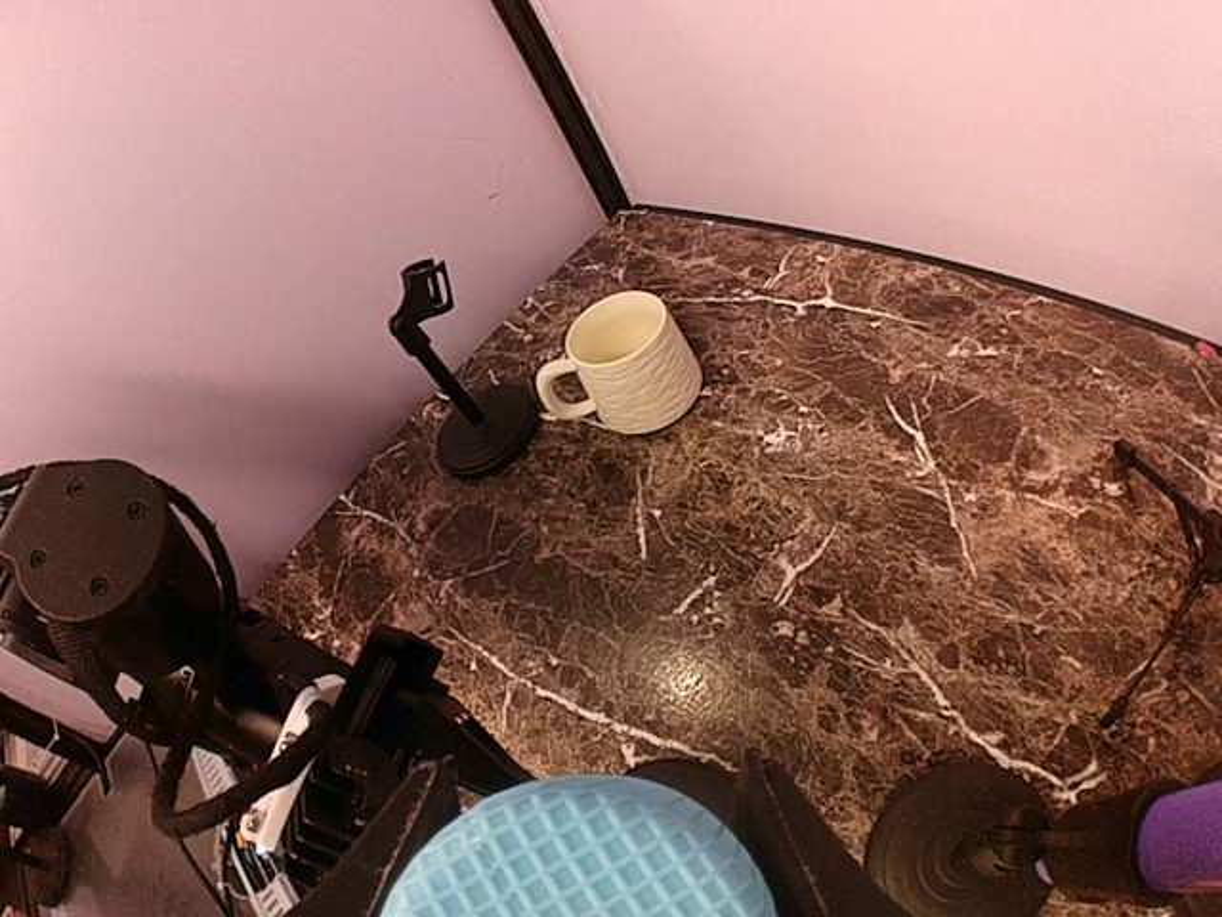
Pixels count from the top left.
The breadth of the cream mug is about 0.137 m.
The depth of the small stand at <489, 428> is 0.634 m.
